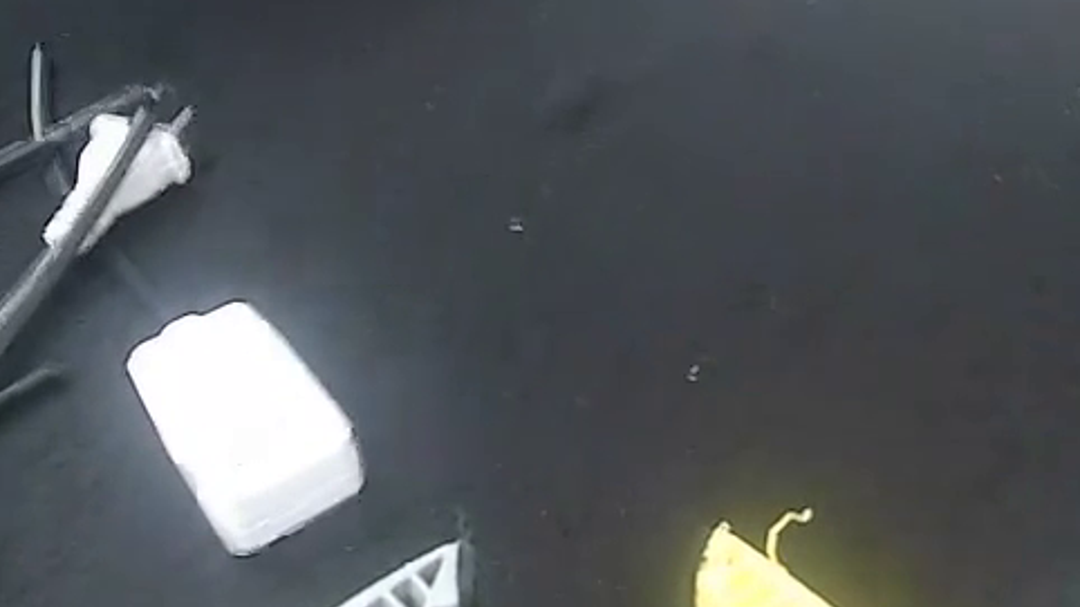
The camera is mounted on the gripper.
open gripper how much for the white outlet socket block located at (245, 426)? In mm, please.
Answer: Approx. 32 mm.
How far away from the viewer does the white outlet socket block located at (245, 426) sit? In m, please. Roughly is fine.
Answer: Approx. 0.20 m.
